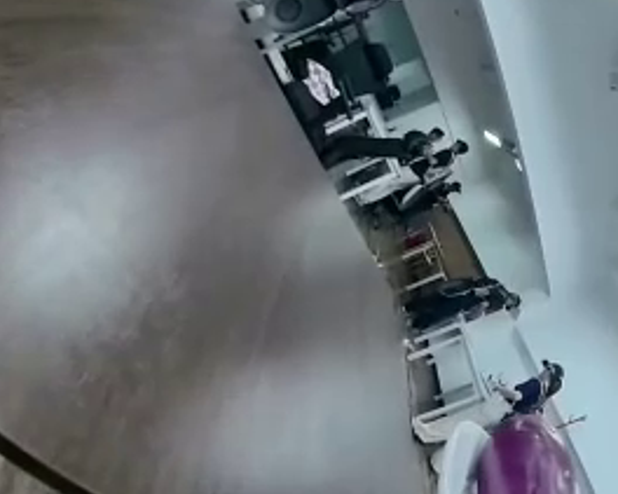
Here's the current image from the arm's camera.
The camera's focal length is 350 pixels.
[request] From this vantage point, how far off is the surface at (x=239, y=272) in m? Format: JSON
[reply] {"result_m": 0.37}
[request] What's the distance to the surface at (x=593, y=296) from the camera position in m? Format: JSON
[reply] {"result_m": 3.69}
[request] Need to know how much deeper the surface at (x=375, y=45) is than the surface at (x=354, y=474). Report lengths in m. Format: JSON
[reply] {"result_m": 2.66}
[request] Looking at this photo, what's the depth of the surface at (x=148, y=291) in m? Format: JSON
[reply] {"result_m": 0.26}
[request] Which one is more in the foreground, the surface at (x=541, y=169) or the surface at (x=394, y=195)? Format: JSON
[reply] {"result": "surface at (x=541, y=169)"}
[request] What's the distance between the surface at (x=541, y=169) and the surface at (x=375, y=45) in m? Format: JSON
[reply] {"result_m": 2.27}
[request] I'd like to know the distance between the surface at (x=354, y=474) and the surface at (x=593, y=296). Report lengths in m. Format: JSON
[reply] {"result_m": 4.98}
